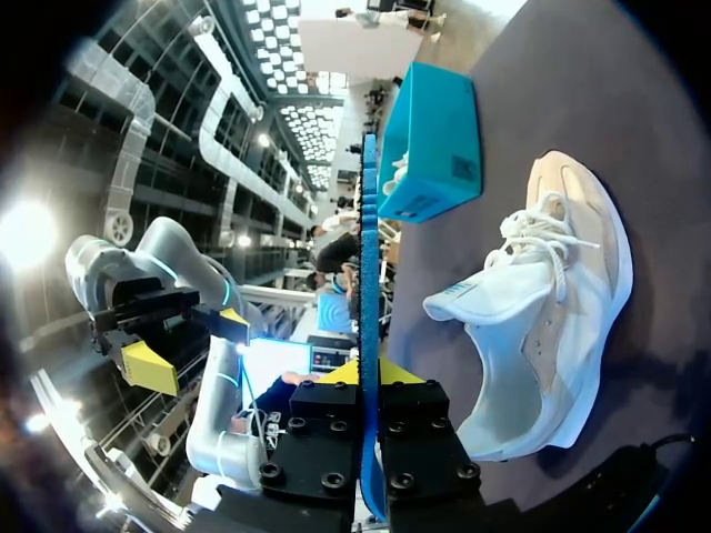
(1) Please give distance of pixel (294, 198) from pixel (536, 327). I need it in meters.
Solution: Roughly 8.6m.
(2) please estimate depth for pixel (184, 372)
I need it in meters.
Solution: About 4.2m from the camera.
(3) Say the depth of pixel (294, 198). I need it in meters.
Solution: Around 7.8m.
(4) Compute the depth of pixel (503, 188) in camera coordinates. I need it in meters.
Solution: Its depth is about 0.3m.
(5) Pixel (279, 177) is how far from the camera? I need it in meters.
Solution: About 7.6m from the camera.
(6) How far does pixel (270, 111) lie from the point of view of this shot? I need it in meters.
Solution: 6.1m from the camera.
